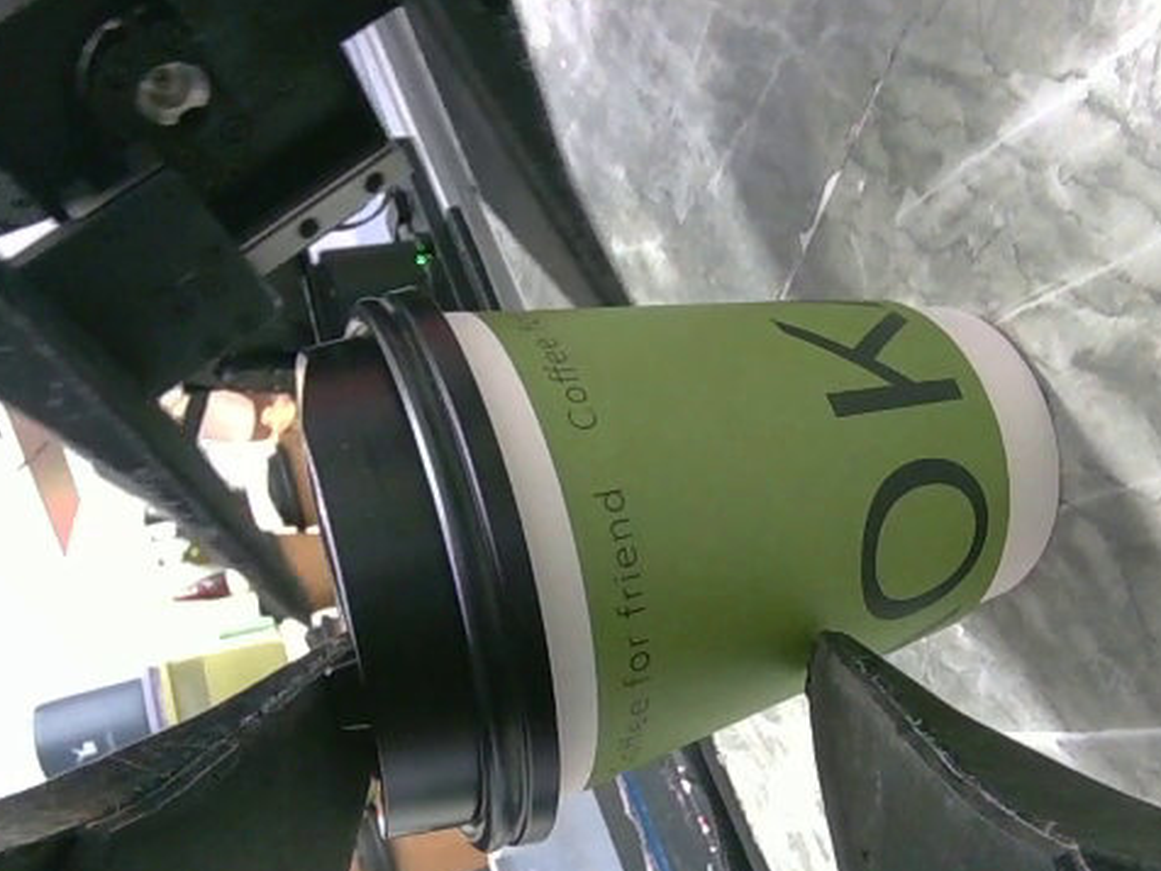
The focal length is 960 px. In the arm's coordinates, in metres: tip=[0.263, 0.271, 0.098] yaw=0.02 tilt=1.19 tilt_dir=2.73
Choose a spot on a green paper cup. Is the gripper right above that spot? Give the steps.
Green paper cup: at (601, 518)
Going straight down, the gripper lands at: (1029, 544)
Error right in the picture ≈ 0.013 m (measured parallel to the ground, though from here the point appears left of the landing spot)
Error up in the picture ≈ 0.030 m
Picture right, in the arm's axes = (cos(yaw), sin(yaw)) = (cos(0.02), sin(0.02)) = (1.000, 0.020)
Picture up, in the arm's axes = (-sin(yaw), cos(yaw)) = (-0.020, 1.000)
Move = error right * picture right + error up * picture up = 0.013 * (1.000, 0.020) + 0.030 * (-0.020, 1.000) = (0.012, 0.030) m
New position = tip + move = (0.263, 0.271) + (0.012, 0.030) = (0.275, 0.301) m
Distance to move = sqrt(0.012^2 + 0.030^2) = 0.032 m
Lined up (within 0.02 m)? 0.032 >= 0.02, so no
